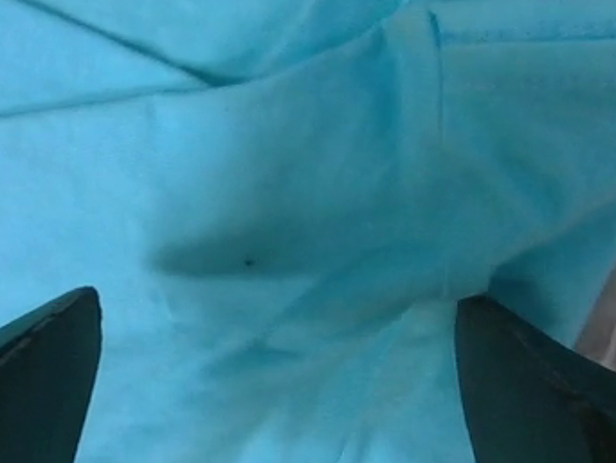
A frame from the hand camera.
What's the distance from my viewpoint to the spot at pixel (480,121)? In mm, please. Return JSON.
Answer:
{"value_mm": 134}
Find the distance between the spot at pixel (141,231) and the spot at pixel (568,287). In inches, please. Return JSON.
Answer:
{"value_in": 3.7}
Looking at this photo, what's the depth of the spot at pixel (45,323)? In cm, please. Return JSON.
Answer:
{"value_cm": 11.9}
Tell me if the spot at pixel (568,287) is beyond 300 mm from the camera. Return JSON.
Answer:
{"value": false}
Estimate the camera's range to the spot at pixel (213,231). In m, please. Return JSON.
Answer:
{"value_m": 0.158}
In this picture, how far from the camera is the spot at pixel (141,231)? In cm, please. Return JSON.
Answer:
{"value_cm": 16.5}
